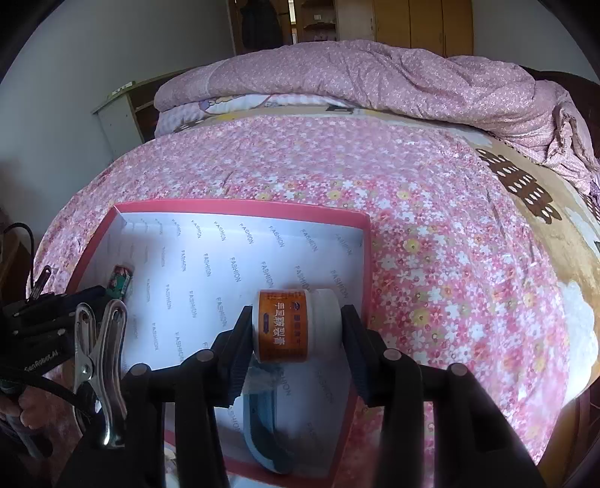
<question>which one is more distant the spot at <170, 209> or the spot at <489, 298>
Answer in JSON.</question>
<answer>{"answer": "spot at <170, 209>"}</answer>
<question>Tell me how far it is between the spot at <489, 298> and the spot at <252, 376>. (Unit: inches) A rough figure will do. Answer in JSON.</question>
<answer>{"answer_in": 7}</answer>
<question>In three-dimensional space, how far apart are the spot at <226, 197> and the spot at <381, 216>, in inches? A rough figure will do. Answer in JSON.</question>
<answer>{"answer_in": 6}</answer>
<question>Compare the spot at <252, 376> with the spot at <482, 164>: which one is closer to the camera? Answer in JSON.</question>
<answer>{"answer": "spot at <252, 376>"}</answer>
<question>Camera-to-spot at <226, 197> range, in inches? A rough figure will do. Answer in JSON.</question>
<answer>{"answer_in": 9}</answer>
